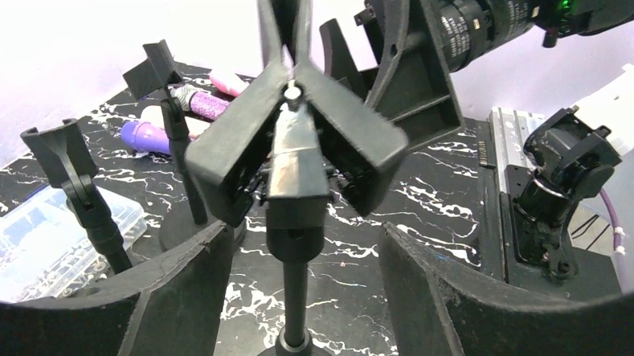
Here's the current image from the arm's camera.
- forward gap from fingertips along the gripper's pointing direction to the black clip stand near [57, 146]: 3.8 inches
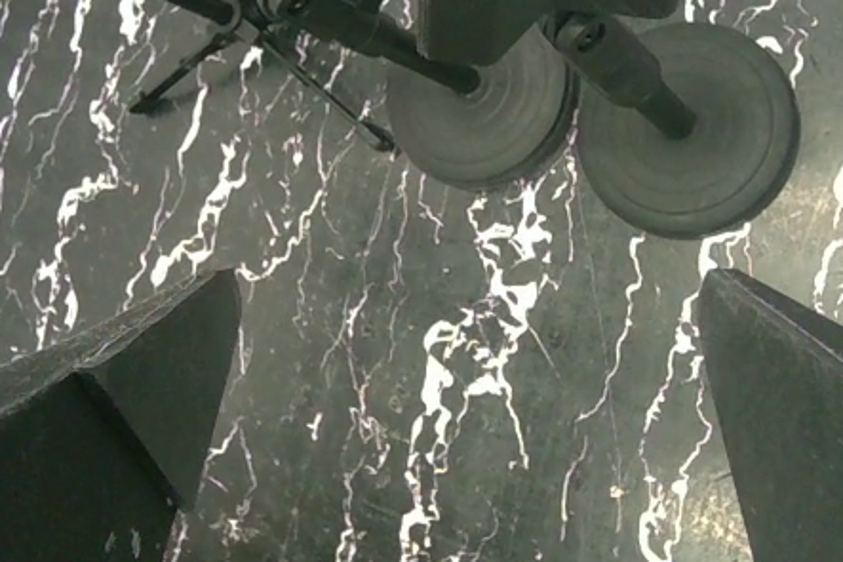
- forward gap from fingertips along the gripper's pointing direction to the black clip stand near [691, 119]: 7.6 inches
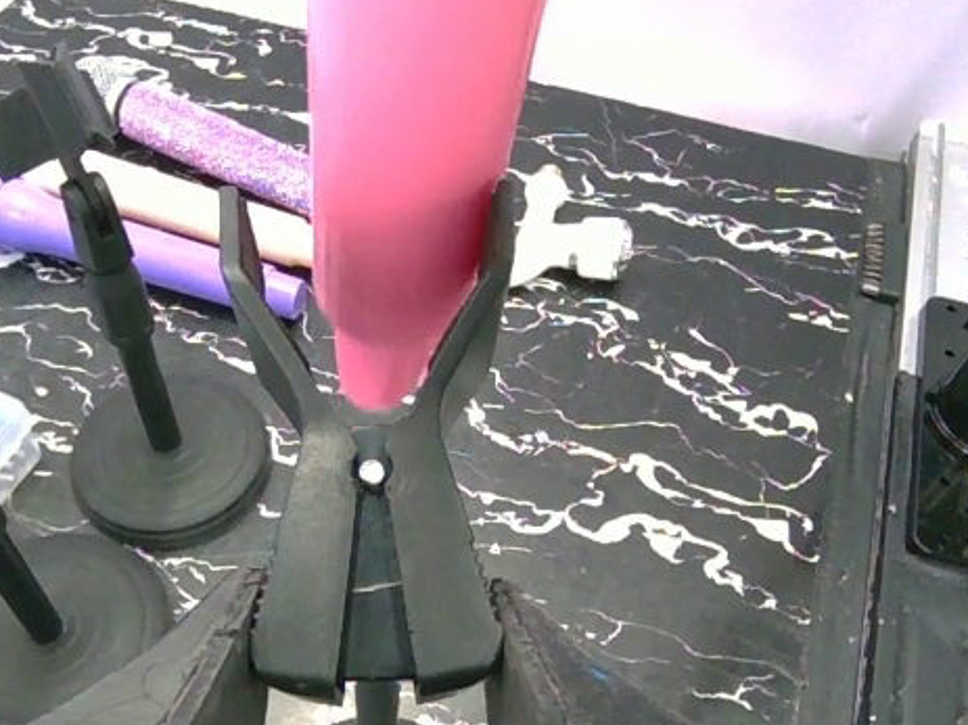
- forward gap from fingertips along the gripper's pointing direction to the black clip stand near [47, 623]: 5.3 inches
